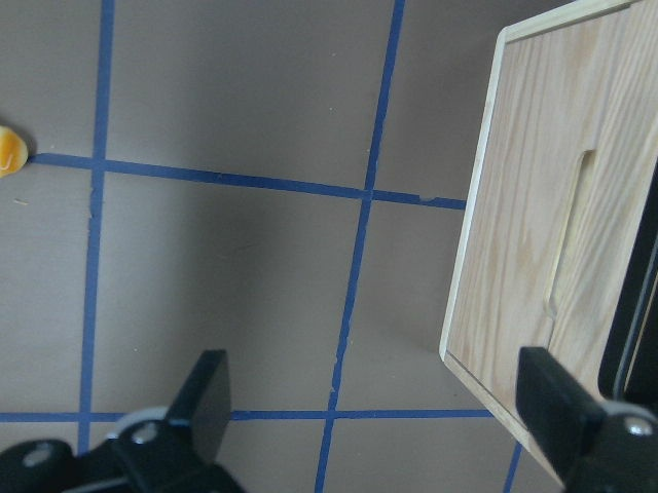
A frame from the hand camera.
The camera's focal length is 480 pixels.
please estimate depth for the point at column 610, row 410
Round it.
I'd say 11 cm.
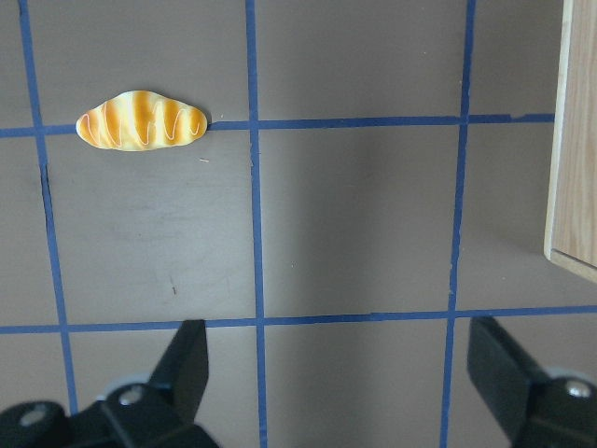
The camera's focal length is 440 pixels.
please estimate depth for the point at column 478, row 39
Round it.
I'd say 48 cm.
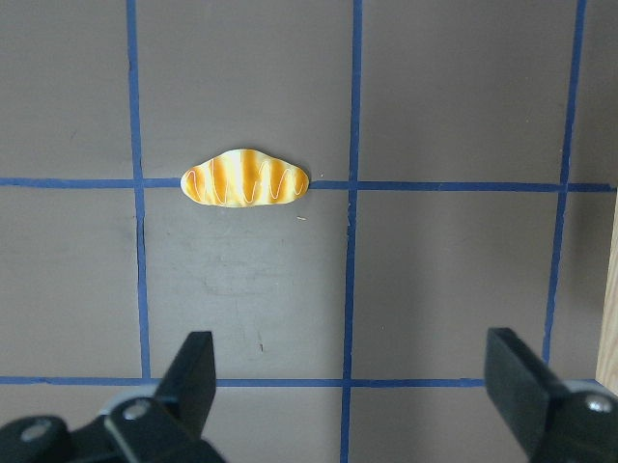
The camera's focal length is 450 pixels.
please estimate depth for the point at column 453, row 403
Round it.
I'd say 55 cm.
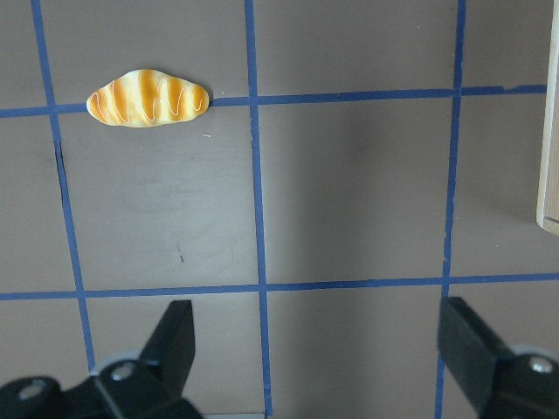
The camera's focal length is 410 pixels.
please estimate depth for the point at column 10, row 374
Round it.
I'd say 56 cm.
